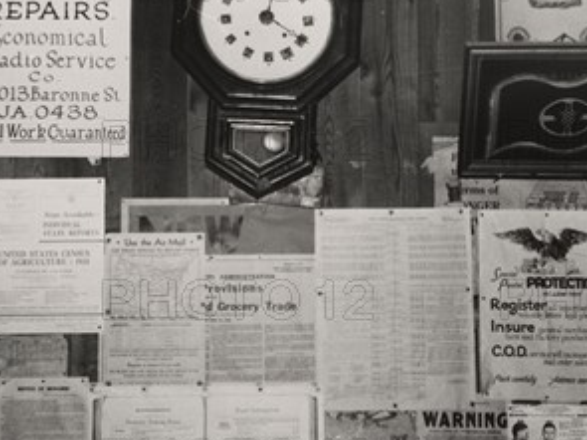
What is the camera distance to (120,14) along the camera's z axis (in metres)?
3.37

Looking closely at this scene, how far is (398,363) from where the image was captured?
3.29m

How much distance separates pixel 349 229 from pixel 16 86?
1171 millimetres

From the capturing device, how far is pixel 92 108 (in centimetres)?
335

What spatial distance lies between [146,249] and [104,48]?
0.67 m

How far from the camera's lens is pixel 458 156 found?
327 centimetres

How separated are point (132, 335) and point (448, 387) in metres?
1.02

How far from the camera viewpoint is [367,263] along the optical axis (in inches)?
130

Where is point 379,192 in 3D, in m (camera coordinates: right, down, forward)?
(0.28, -0.09, 3.34)

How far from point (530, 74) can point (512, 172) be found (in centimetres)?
32

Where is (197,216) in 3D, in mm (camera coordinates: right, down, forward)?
(-308, -13, 3330)

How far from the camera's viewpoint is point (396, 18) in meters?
3.39

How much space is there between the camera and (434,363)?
10.8 ft

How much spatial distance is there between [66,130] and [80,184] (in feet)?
0.59

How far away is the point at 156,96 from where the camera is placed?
336cm

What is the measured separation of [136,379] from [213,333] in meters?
0.28

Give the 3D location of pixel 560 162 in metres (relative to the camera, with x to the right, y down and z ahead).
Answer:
(0.84, -0.18, 3.25)

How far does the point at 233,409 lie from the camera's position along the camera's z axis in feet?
10.8
